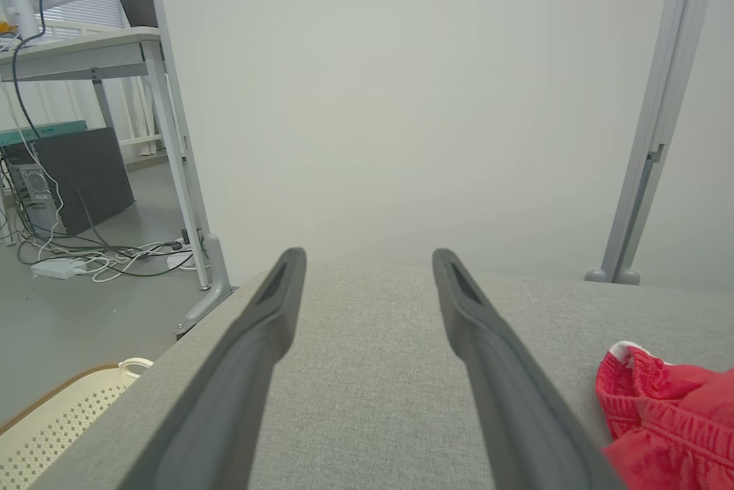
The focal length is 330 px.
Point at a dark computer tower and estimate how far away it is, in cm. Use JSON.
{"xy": [79, 155], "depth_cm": 147.9}
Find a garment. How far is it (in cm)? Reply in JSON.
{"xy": [713, 429], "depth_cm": 15.8}
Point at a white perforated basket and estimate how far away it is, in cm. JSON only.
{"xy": [64, 414], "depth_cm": 52.1}
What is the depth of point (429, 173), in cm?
68.9
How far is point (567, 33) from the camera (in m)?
0.542
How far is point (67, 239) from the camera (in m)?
1.434
